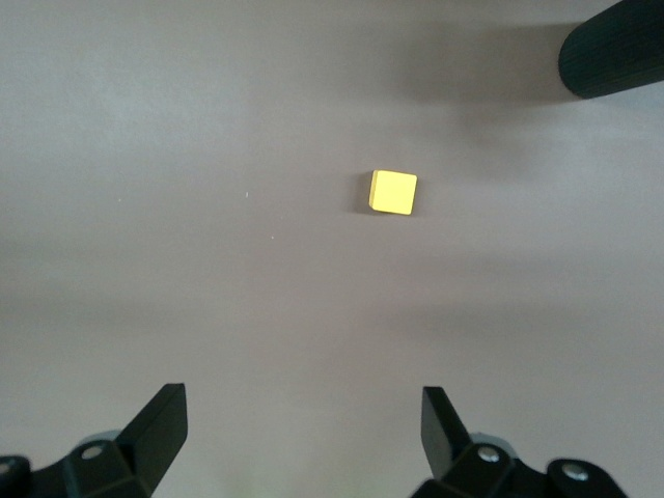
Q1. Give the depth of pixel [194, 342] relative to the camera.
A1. It's roughly 58.9 cm from the lens.

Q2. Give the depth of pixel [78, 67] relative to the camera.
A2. It's roughly 51.0 cm from the lens.

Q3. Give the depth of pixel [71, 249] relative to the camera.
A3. It's roughly 55.7 cm from the lens.

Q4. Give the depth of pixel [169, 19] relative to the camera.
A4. It's roughly 50.1 cm from the lens.

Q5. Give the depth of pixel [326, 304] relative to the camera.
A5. It's roughly 58.2 cm from the lens.

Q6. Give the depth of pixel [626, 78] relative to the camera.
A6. It's roughly 43.1 cm from the lens.

